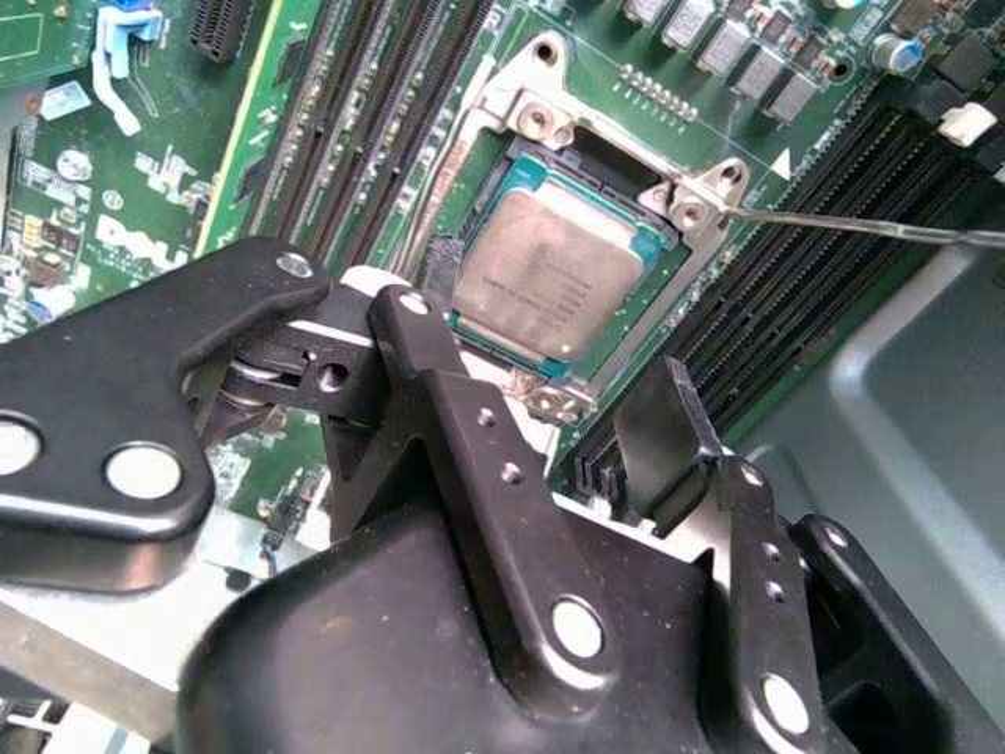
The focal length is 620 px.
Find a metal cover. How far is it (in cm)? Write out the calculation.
Pixel: (550, 270)
Opposite edges: (511, 340), (589, 202)
Span in pixels = √((589 - 511)² + (340 - 202)²) = 159 px
Physical span ≈ 4.4 cm
Distance from the camera = focal length · physical span / span in pixels = 620 · 4.4 / 159 = 17.2 cm
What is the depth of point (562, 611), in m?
0.060
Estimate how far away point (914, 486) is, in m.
0.150
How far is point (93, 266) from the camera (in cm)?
17.5
